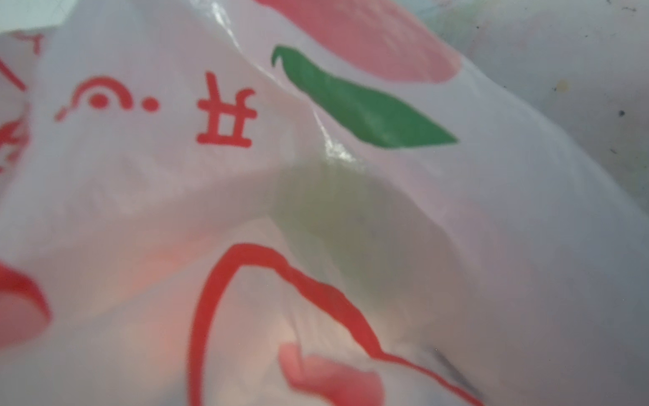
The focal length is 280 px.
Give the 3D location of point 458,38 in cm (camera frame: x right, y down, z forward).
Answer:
(8.1, -9.4, 17.3)

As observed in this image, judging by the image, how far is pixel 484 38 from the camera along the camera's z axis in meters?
0.173

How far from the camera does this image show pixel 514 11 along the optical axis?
17.2 centimetres

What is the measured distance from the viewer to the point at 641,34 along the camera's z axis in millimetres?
167

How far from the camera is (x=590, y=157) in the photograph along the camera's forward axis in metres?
0.164

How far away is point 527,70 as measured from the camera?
0.556ft

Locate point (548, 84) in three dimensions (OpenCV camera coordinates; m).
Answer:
(0.130, -0.065, 0.168)

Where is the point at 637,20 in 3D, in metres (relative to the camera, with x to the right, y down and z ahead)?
(0.178, -0.099, 0.167)

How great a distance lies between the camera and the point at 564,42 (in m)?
0.169

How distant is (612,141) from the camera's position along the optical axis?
0.164 m

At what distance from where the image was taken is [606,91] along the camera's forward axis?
166mm

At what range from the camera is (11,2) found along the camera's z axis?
0.654ft
